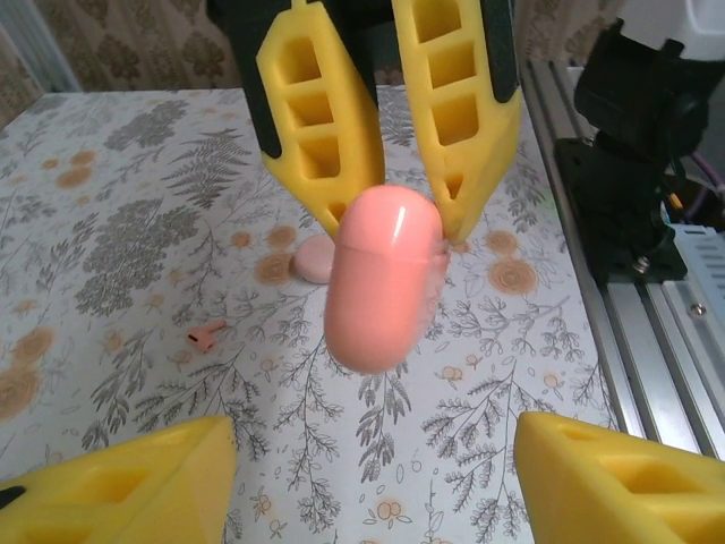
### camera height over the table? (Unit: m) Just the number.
0.284

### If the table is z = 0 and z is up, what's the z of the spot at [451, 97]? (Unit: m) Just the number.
0.233

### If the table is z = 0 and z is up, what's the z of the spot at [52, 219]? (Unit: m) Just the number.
0.000

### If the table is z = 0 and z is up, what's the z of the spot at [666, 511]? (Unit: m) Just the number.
0.218

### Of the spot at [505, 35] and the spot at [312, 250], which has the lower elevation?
spot at [312, 250]

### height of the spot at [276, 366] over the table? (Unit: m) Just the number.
0.000

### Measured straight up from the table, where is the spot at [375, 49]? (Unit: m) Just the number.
0.222

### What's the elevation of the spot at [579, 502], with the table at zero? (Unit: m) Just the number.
0.210

